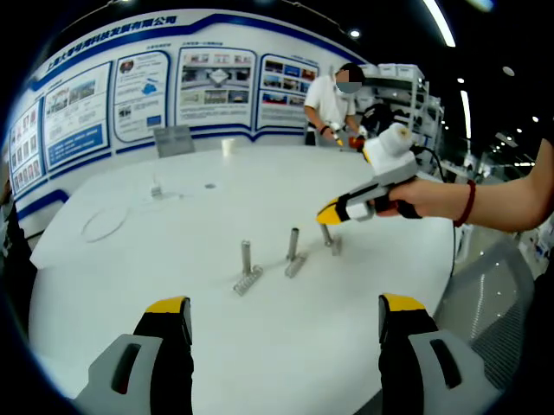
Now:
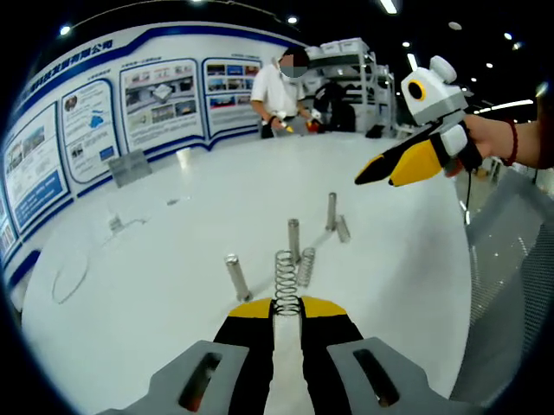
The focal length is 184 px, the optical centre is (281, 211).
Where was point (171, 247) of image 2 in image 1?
[202, 223]
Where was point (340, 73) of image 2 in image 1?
[394, 94]
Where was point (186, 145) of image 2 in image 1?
[232, 131]
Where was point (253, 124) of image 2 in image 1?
[299, 127]
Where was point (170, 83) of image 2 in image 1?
[227, 70]
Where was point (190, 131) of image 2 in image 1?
[238, 120]
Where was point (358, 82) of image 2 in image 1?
[408, 109]
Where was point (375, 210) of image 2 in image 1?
[373, 238]
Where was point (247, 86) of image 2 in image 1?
[301, 88]
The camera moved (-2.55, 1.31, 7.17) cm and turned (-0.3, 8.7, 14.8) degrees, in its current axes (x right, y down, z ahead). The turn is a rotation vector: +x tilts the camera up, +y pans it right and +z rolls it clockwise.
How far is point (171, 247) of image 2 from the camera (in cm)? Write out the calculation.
Match in image 1: (202, 223)
Lens distortion: too large to triangulate
Estimated depth ~ 25.9 cm
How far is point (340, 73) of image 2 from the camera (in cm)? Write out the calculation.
Match in image 1: (394, 94)
Lens distortion: too large to triangulate
Estimated depth ~ 283.7 cm
